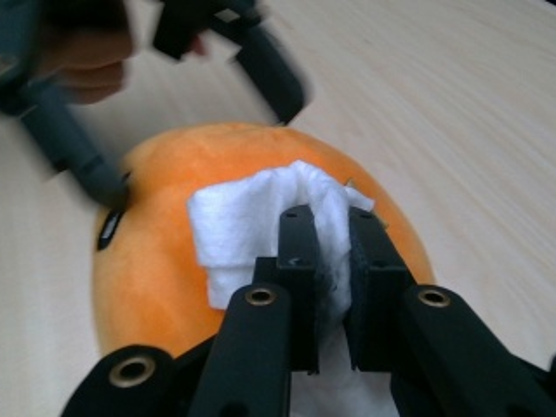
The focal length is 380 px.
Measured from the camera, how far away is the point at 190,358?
63 millimetres

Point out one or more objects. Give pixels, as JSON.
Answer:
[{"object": "folded white wipe", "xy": [252, 221]}]

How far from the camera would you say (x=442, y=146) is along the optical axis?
0.906 feet

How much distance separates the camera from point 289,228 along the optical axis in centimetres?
8.3

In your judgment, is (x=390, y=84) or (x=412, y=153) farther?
(x=390, y=84)

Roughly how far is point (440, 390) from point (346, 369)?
1.33 inches

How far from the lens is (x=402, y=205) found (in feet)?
0.788

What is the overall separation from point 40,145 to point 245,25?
0.092 meters

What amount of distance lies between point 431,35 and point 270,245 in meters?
0.378

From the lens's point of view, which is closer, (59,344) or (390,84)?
(59,344)

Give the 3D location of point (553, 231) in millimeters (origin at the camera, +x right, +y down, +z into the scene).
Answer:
(172, 15, 230)

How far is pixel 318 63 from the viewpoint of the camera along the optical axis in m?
0.342

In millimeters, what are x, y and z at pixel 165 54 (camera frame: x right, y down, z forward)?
(-54, -75, 184)

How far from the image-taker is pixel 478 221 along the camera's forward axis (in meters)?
0.234

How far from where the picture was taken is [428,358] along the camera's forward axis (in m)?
0.055

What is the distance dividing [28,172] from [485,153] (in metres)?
0.318

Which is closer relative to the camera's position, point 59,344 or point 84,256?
point 59,344

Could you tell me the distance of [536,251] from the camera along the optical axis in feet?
0.724
